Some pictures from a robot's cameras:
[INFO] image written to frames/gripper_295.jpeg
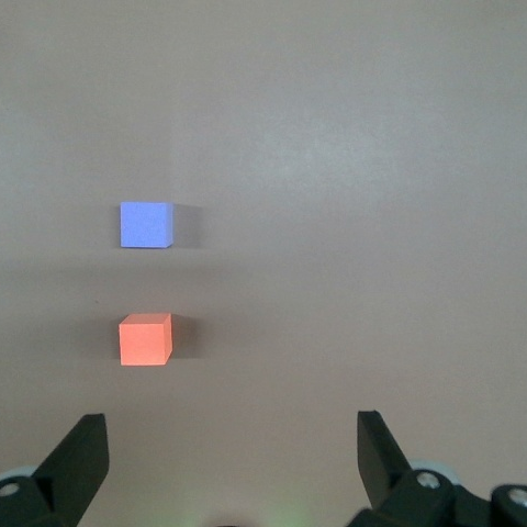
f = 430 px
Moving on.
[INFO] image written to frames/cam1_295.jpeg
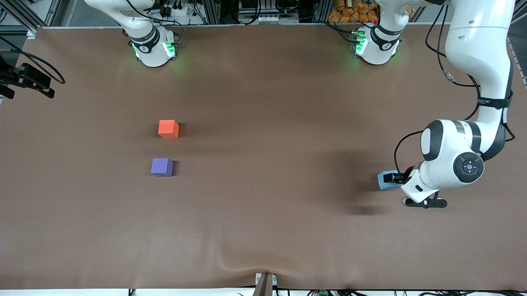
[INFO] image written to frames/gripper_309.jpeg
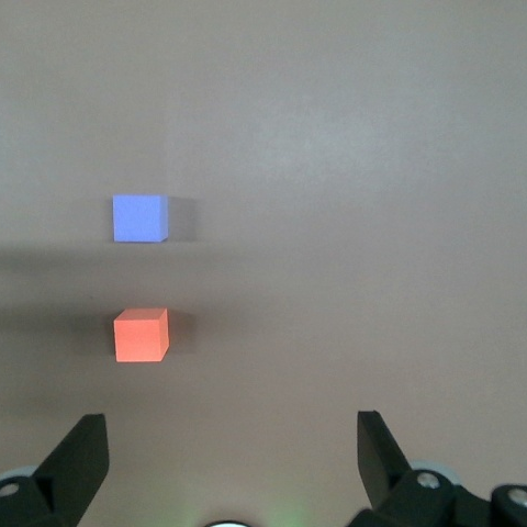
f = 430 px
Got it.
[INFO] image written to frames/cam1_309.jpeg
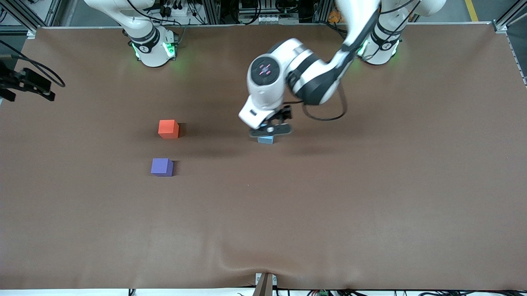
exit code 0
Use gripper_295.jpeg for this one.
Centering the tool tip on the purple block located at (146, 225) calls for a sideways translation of 13.9 cm left.
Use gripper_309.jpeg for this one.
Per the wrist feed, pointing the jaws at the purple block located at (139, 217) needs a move up.
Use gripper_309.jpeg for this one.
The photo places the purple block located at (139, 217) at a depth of 55.6 cm.
